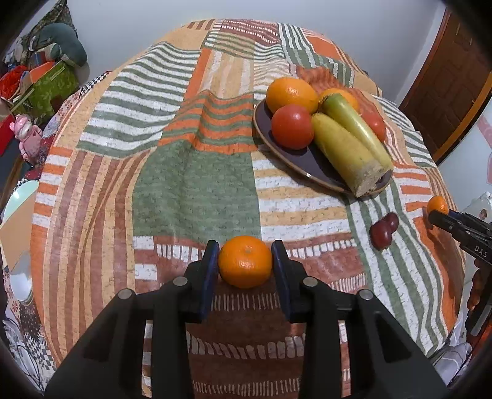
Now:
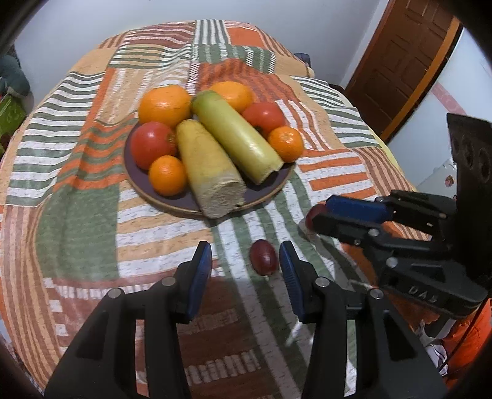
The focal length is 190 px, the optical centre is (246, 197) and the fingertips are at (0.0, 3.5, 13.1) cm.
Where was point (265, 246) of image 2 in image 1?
[385, 227]
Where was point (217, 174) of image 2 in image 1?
[372, 161]
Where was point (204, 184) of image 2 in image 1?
[364, 166]
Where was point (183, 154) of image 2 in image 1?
[329, 139]
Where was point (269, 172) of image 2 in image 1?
[388, 170]
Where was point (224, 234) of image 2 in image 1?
[354, 212]
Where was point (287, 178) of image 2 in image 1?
[390, 180]
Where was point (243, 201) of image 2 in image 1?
[374, 187]
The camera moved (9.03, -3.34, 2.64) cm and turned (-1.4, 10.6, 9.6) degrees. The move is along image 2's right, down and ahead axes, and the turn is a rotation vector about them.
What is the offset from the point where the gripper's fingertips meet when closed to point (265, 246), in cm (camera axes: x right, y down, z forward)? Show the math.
Match in image 1: (385, 227)
Lens distortion: too large to triangulate
Depth ≈ 13.5 cm
Right of the camera = (x − centre x) × depth / focal length = (265 − 246) × 13.5 / 190 = 1.4 cm
Down from the camera = (y − centre y) × depth / focal length = (246 − 197) × 13.5 / 190 = 3.5 cm
Offset = (right, down, depth) − fingertips = (1.4, 3.5, 13.5) − (0.0, 3.5, 13.1) = (1.4, 0.0, 0.4) cm
Between the fingers? yes
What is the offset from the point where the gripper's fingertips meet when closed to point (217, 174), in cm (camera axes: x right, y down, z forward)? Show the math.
Match in image 1: (372, 161)
Lens distortion: too large to triangulate
Depth ≈ 11.9 cm
Right of the camera = (x − centre x) × depth / focal length = (217 − 246) × 11.9 / 190 = -1.8 cm
Down from the camera = (y − centre y) × depth / focal length = (174 − 197) × 11.9 / 190 = -1.4 cm
Offset = (right, down, depth) − fingertips = (-1.8, -1.4, 11.9) − (0.0, 3.5, 13.1) = (-1.8, -4.9, -1.2) cm
Between the fingers? no
